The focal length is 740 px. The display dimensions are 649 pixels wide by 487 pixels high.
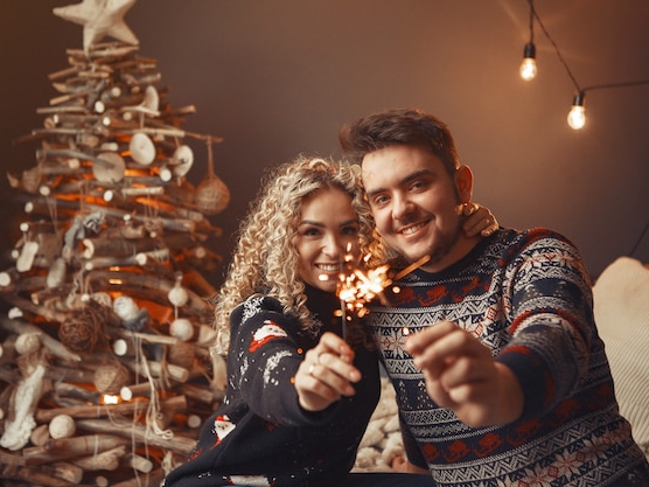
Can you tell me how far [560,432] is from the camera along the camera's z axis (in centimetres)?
134

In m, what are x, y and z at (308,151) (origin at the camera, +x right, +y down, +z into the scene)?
(-0.07, -0.43, 3.45)

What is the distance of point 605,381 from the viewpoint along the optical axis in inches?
55.3

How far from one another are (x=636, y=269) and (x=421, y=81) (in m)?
1.34

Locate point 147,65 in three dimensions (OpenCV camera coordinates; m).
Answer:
(-0.67, -0.67, 2.80)

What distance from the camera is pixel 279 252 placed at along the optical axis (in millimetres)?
1614

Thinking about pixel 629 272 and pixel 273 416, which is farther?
pixel 629 272

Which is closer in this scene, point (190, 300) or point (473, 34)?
point (190, 300)

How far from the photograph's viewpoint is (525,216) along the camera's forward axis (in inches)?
132

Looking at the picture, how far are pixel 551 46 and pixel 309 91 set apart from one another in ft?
3.58

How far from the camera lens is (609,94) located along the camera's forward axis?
324cm

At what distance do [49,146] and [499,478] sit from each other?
6.95ft

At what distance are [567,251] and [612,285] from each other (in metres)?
1.30

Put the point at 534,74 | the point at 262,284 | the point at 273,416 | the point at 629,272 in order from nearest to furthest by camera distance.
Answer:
the point at 273,416 → the point at 262,284 → the point at 629,272 → the point at 534,74

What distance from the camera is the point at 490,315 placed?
1422 mm

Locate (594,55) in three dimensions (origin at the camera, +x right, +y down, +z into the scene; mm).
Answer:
(1176, -818, 3236)

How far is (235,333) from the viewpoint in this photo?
1.49 meters

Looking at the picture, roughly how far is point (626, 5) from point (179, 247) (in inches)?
85.0

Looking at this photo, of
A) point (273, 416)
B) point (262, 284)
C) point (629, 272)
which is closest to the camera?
point (273, 416)

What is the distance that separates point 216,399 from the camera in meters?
2.74

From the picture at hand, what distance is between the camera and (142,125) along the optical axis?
269cm

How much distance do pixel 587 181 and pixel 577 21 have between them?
2.29 ft

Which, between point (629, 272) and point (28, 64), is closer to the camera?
point (629, 272)
